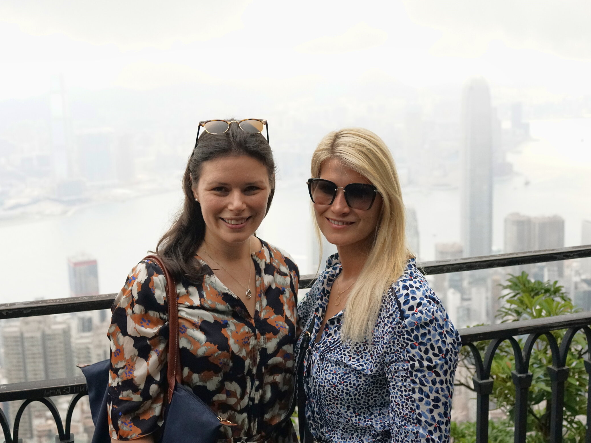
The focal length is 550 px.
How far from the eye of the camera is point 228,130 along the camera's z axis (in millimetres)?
1378

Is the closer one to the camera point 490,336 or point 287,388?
point 287,388

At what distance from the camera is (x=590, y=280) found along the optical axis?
561cm

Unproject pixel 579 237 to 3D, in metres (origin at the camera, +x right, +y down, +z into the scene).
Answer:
(3.64, 0.21, 7.23)

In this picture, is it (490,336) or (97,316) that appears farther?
(97,316)

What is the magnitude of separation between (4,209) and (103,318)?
390 centimetres

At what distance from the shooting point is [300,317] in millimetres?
1633

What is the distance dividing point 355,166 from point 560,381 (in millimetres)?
1270

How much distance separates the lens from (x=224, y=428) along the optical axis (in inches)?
53.6

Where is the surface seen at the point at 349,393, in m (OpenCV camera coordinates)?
(0.13, 0.42, 1.37)

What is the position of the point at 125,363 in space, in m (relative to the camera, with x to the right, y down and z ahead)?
(-0.39, 0.32, 1.24)

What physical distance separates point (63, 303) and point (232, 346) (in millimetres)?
553

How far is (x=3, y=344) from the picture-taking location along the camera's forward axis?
4304mm

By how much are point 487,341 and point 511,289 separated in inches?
15.8

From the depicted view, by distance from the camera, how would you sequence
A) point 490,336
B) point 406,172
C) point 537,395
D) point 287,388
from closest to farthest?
point 287,388
point 490,336
point 537,395
point 406,172

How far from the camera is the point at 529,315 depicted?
342 cm

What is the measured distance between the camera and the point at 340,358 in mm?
1381

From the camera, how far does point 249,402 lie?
1387mm

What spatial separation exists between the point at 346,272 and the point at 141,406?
0.64 m

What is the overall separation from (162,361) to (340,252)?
0.57 metres

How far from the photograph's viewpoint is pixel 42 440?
2.49 meters

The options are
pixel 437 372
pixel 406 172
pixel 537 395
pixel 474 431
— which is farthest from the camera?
pixel 406 172

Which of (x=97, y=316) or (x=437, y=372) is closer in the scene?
(x=437, y=372)
